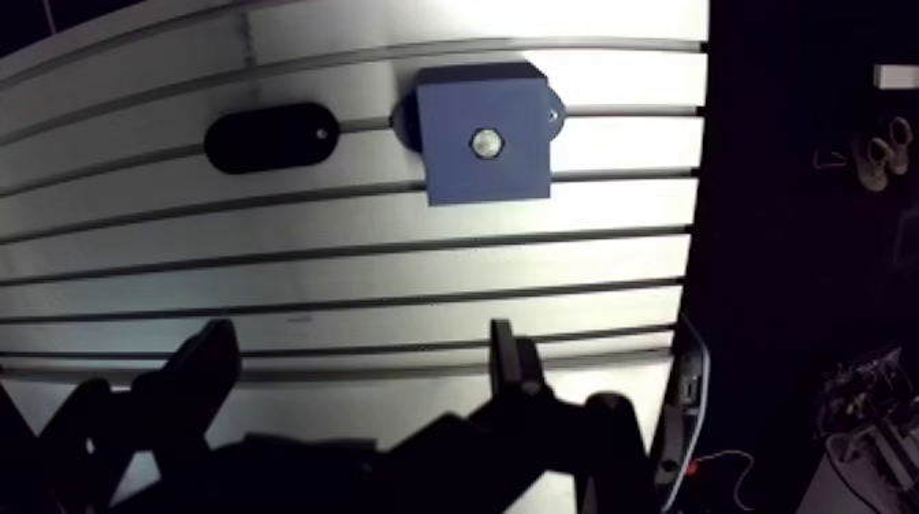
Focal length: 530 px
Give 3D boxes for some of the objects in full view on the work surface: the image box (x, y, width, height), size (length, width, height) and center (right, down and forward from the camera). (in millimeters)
- blue box: [417, 63, 135, 142]; [77, 74, 71]; [15, -85, 325] mm
- black oval plate: [204, 103, 137, 72]; [101, 42, 17]; [-135, -86, 352] mm

